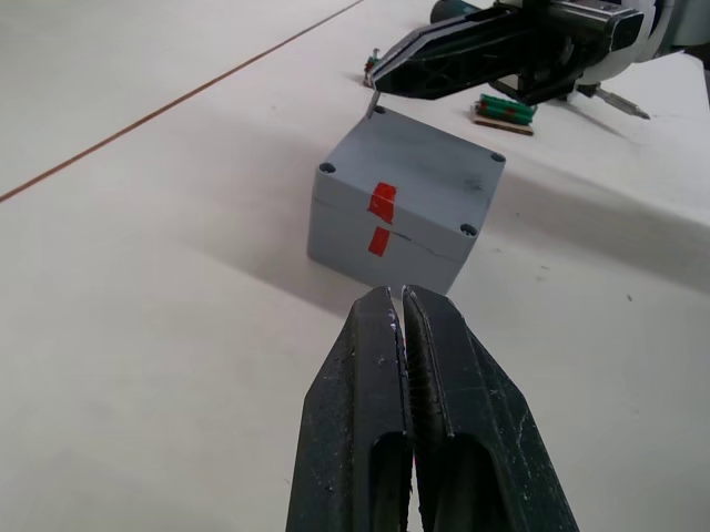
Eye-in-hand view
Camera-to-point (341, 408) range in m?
About 0.064 m.
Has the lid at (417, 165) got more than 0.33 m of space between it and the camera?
no
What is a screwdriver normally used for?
Turning screws.
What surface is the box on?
The box is on a plain white surface.
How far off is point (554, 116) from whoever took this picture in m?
Point (554, 116) sits about 0.388 m away.
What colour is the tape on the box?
The tape on the box is red.
